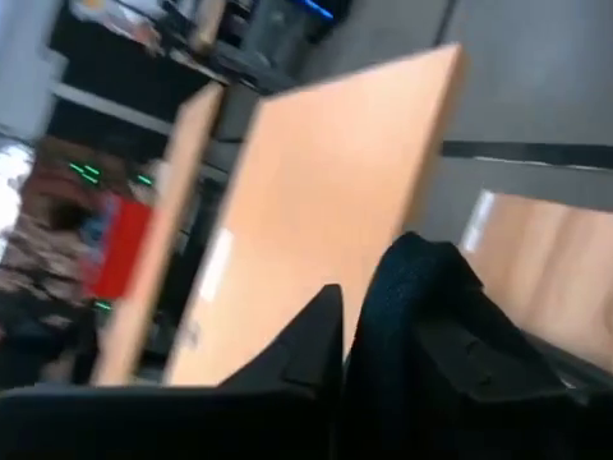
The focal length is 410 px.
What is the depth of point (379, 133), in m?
0.621
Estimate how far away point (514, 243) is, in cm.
41.0
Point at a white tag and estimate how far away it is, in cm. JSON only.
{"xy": [471, 235], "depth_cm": 45.5}
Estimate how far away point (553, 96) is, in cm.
145.7
